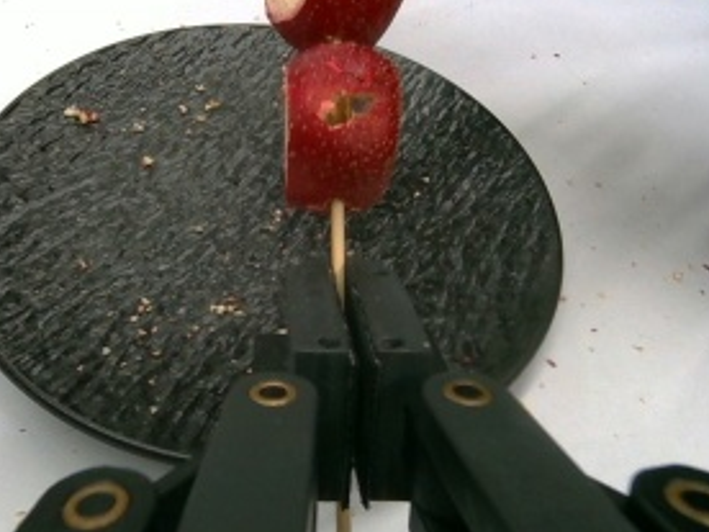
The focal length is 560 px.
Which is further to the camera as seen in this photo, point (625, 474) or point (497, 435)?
point (625, 474)

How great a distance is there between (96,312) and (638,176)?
0.795 ft

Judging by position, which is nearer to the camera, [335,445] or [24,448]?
[335,445]

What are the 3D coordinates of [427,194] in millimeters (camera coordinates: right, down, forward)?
(28, -28, 222)

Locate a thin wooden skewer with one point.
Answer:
(335, 240)

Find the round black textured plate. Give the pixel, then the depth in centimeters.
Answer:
[93, 260], 17.3 centimeters

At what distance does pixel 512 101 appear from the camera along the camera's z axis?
0.297 meters

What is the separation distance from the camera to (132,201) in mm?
194

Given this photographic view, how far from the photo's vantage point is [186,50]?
0.245 m

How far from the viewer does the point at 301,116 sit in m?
0.083

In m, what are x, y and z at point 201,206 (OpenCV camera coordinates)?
(-0.057, -0.022, 0.201)

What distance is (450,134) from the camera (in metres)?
0.240

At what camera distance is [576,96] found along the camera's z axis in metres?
0.310

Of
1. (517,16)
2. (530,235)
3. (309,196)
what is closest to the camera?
(309,196)

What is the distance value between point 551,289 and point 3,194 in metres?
0.184

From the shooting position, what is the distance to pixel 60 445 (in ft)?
0.485

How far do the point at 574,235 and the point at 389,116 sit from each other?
176 mm

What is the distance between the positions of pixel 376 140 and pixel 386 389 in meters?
0.037

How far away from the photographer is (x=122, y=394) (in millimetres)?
141
